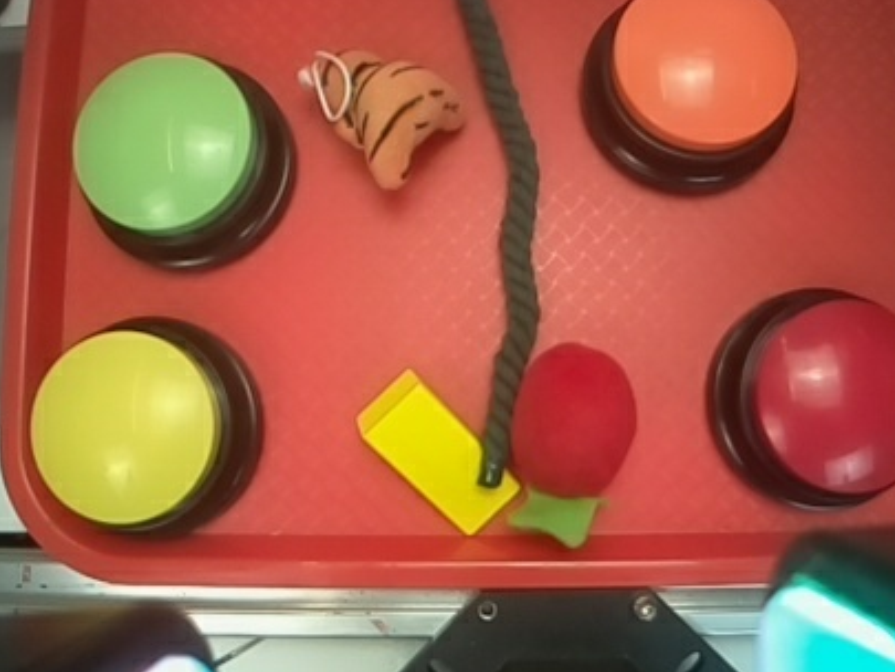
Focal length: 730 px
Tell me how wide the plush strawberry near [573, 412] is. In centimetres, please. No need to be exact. That'd be about 4 cm.
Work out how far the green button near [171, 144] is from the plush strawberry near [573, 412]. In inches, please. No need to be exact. They're about 7 in apart.
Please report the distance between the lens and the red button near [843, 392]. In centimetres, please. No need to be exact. 25 cm or so.
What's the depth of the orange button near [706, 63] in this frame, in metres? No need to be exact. 0.27 m from the camera.
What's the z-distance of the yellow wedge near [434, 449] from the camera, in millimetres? I'd say 282 mm.
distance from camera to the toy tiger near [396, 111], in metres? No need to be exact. It's 0.26 m away.
